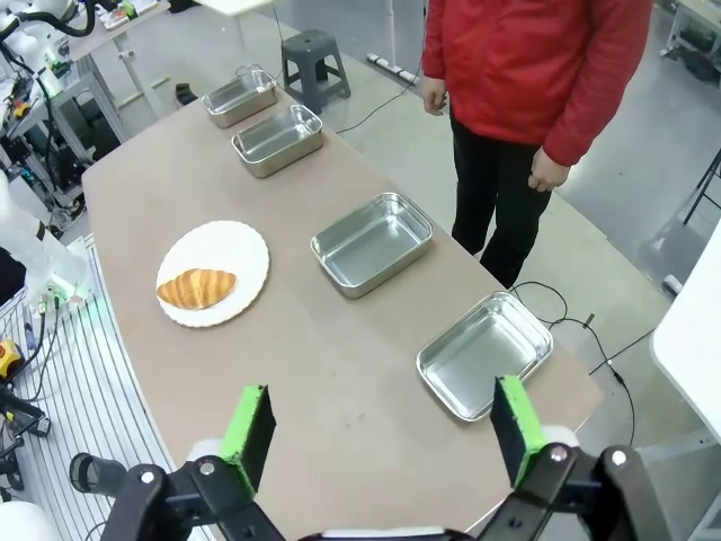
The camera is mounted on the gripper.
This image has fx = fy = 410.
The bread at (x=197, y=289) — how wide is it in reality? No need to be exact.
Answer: About 7 centimeters.
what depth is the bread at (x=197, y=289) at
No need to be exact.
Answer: About 65 centimeters.
